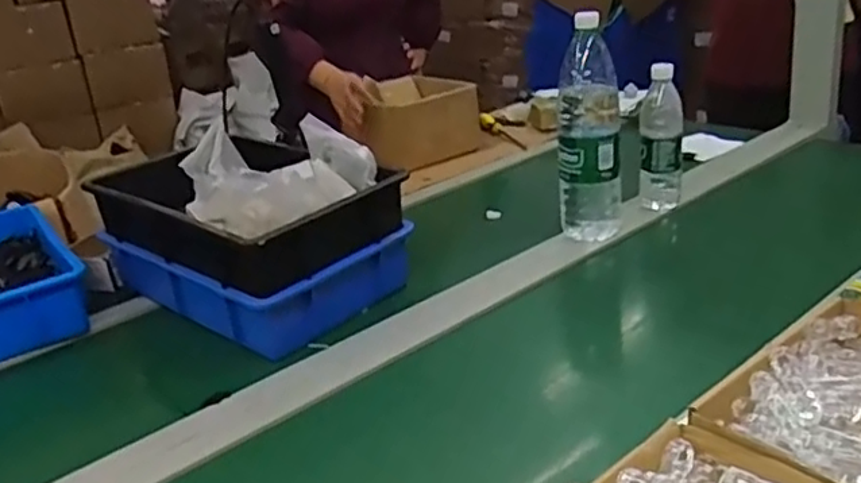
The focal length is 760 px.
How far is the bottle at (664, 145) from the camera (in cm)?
119.6
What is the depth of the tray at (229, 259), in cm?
104.2
